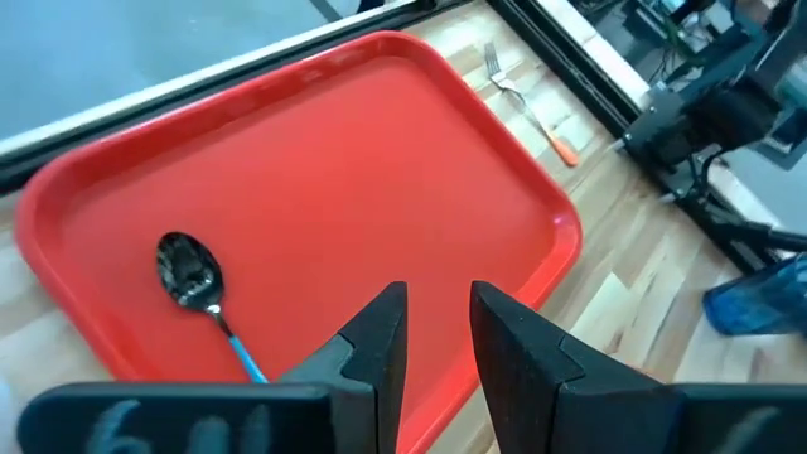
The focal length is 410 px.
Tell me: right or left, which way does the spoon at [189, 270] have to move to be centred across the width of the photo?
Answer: right
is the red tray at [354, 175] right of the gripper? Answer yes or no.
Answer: no
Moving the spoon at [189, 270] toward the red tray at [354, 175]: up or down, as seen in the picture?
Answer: up
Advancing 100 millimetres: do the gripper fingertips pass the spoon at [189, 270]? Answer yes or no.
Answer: no
